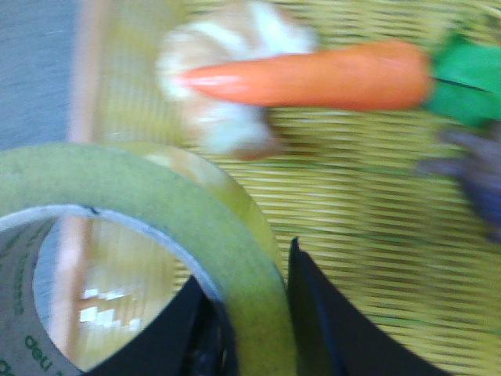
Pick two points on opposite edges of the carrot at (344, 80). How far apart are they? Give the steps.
Physical size ~ 11.8 cm
Endpoints: (219, 98), (429, 69)
Size in pixels = sqrt((429 - 219)**2 + (98 - 69)**2) = 212 px
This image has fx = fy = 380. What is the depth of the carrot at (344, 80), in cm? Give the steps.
Depth = focal length * physical size / size in pixels = 380 * 11.8 / 212 = 21.2 cm
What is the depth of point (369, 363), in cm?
6.3
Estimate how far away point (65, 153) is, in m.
0.083
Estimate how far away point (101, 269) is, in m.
0.222
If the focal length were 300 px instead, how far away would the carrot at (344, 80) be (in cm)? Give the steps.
Depth = focal length * physical size / size in pixels = 300 * 11.8 / 212 = 16.7 cm
